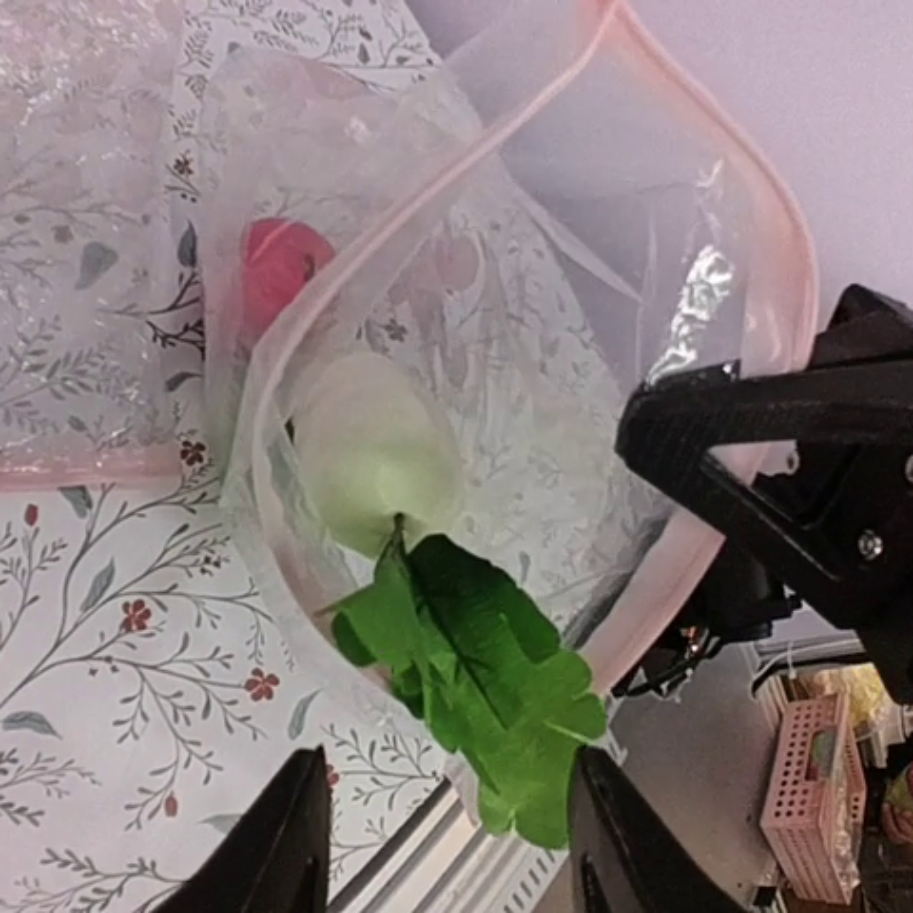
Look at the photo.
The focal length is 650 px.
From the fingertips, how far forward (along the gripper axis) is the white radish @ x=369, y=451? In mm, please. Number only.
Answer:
108
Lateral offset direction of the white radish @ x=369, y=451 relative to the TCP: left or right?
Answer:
left
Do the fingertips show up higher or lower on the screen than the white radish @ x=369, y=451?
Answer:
lower
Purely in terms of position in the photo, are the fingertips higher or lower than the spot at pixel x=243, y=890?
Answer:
higher
